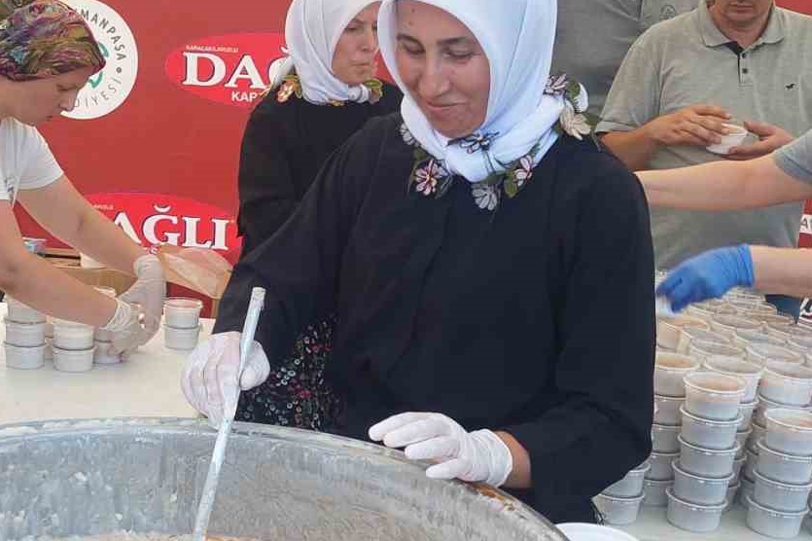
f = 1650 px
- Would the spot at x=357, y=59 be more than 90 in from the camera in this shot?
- yes
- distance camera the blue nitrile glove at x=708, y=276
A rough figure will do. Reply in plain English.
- In camera coordinates, the blue nitrile glove at x=708, y=276 has a depth of 288 cm.
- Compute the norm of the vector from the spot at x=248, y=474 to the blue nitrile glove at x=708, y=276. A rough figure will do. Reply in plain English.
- The estimated distance from the blue nitrile glove at x=708, y=276 to the spot at x=248, y=474 is 115 cm.
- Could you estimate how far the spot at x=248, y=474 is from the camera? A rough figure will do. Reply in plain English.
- The estimated depth of the spot at x=248, y=474 from the camera is 215 cm.
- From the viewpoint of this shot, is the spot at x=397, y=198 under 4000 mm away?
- yes
